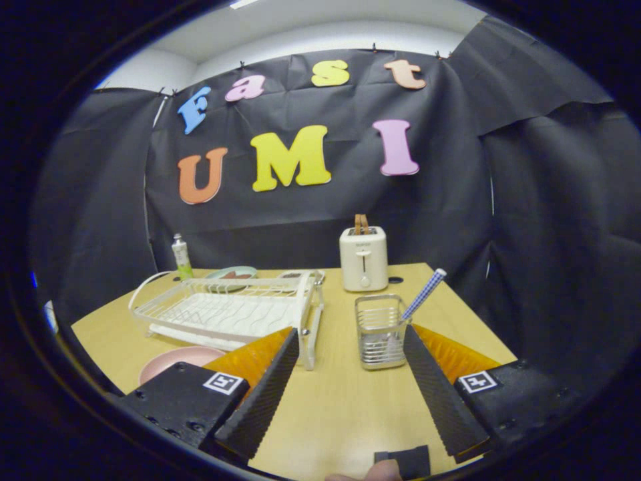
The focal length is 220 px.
- Depth estimate for the spot at pixel (280, 137), please. Tell me briefly.
- Maybe 33.5 inches.
- how far away is the blue-checked handle at (423, 294) from the camera in this shot
Answer in a sentence.
- The camera is 8.7 inches from the blue-checked handle at (423, 294).
- I'm trying to tell which is farther from the camera, the spot at pixel (232, 302) or the spot at pixel (404, 278). Answer in a sentence.
- That's the spot at pixel (404, 278).
- Please report how much more distance separates the camera from the spot at pixel (336, 284) than from the cream toaster at (363, 258). Tell me briefly.
- Estimated 4.5 inches.
